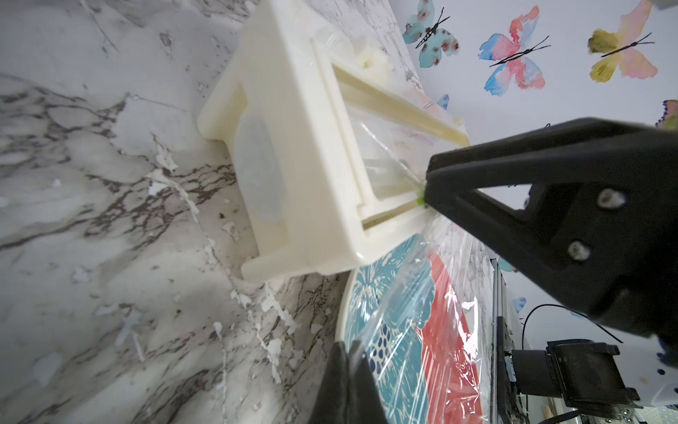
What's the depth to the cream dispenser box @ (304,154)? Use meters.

Estimated at 0.077 meters.

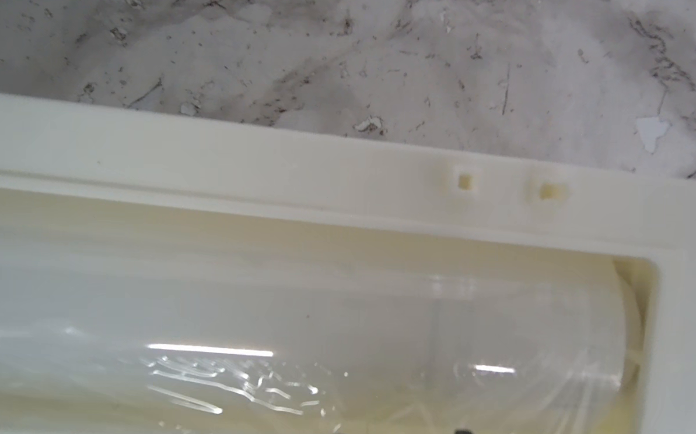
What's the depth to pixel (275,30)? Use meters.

Estimated at 0.171 meters.

